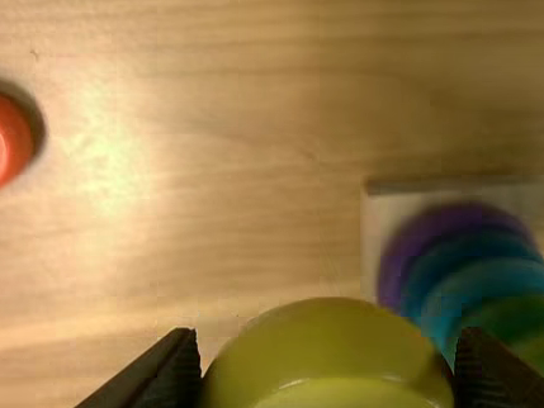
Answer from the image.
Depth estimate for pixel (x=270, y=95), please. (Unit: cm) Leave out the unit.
22.0
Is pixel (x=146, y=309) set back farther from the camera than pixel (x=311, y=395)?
Yes
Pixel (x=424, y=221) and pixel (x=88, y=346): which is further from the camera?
pixel (x=88, y=346)
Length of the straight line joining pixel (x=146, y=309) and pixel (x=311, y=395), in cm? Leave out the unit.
19.6
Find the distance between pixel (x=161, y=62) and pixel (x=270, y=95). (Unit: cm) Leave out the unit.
4.8
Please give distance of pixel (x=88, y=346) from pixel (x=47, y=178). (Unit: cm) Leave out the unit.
9.1
